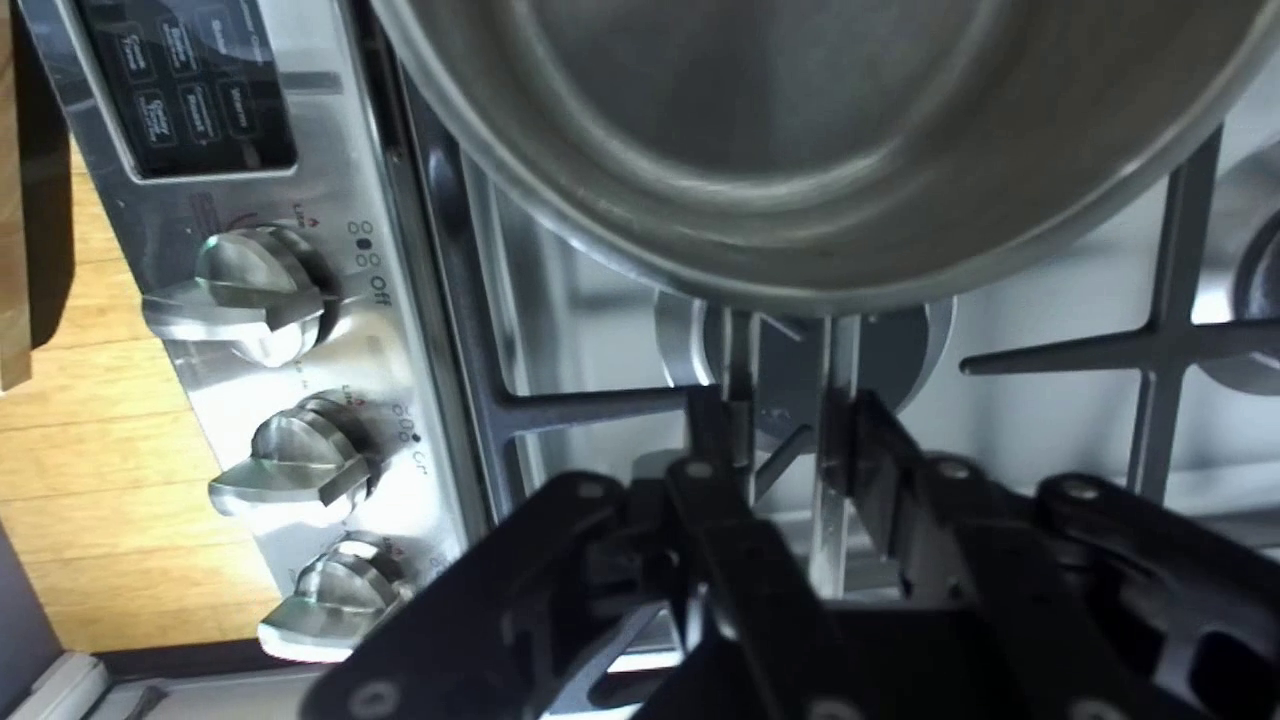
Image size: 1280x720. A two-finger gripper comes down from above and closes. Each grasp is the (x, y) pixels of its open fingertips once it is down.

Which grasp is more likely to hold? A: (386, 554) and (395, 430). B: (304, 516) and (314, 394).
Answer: B

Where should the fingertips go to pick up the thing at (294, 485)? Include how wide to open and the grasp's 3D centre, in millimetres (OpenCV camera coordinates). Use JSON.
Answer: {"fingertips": [[230, 423], [389, 506]], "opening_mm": 76, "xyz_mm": [-136, 41, 296]}

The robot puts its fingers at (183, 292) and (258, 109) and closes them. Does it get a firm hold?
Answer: No

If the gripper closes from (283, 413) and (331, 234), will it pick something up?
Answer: Yes

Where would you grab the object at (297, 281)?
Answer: [[215, 349], [304, 237]]

